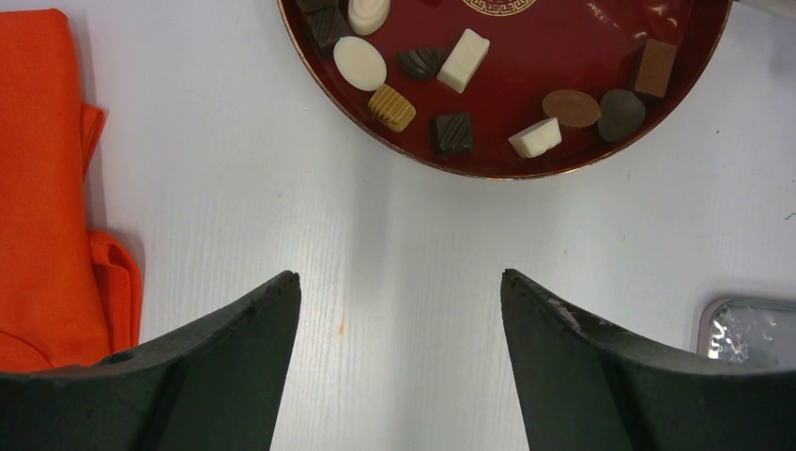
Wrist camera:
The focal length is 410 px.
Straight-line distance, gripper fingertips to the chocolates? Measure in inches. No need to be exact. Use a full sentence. The gap between the jaw tips and the chocolates is about 7 inches.
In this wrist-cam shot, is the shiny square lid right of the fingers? yes
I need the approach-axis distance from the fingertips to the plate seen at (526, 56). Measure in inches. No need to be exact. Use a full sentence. Moving straight along its axis, the tool tip reaches the level of the plate after 7 inches.
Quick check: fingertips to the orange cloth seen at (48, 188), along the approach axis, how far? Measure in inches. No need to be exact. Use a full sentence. Along where the gripper points, the separation between its tips and the orange cloth is 4 inches.
